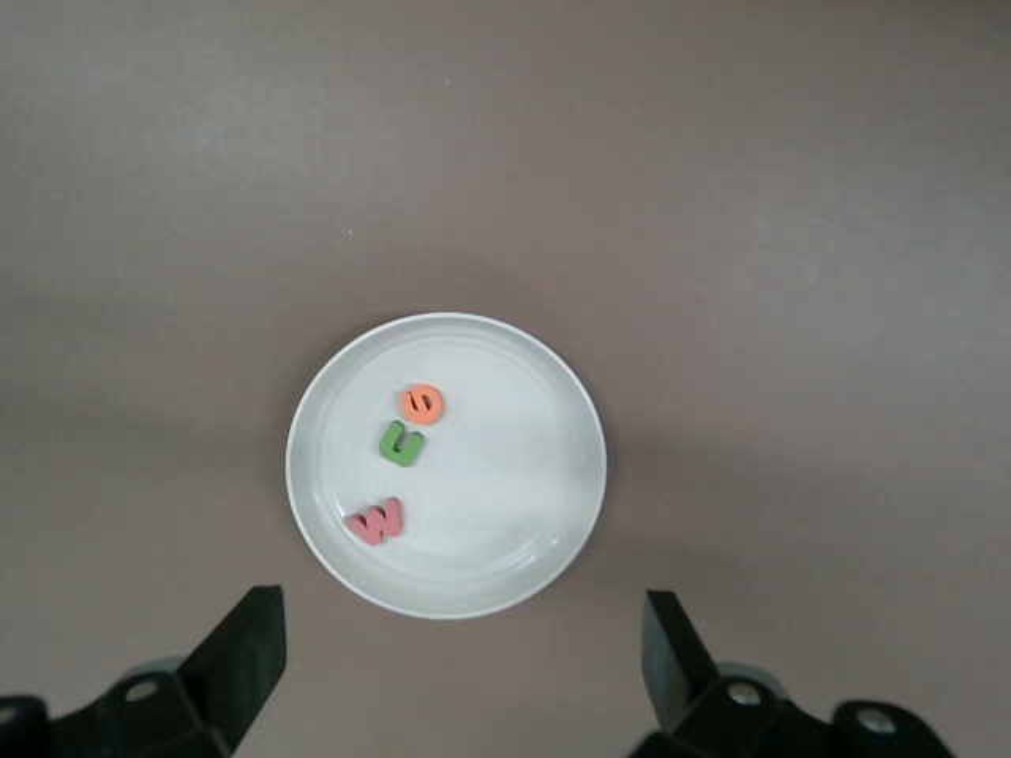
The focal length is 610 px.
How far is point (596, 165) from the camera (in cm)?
37.7
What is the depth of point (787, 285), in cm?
39.4
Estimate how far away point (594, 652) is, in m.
0.431
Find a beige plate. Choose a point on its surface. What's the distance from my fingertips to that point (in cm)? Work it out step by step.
Where the fingertips would meet: at (469, 603), depth: about 16.4 cm
Beige plate: at (506, 472), depth: about 40.1 cm
Ahead = object depth - fingertip depth = 40.1 - 16.4 = 23.7 cm
Right of the fingertips: about 0.9 cm
Down from the fingertips: about 0.0 cm
Total distance = sqrt(ahead^2 + right^2 + down^2) = sqrt(23.7^2 + 0.9^2 + 0.0^2) = 23.7 cm
